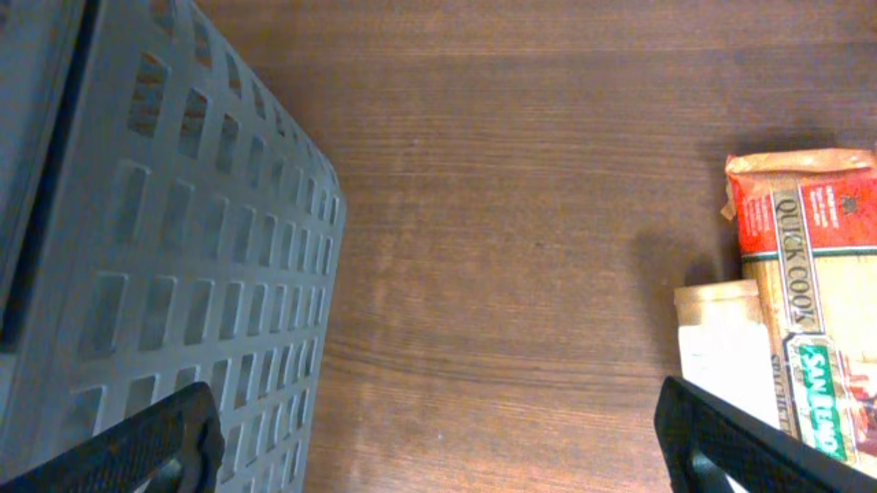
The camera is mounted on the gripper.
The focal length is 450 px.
What's the distance from the claw tips to the grey slotted basket @ (181, 295), in cm?
Answer: 12.9
Fingertips to the pasta pack @ (802, 192), what's the distance, in cm?
Answer: 31.6
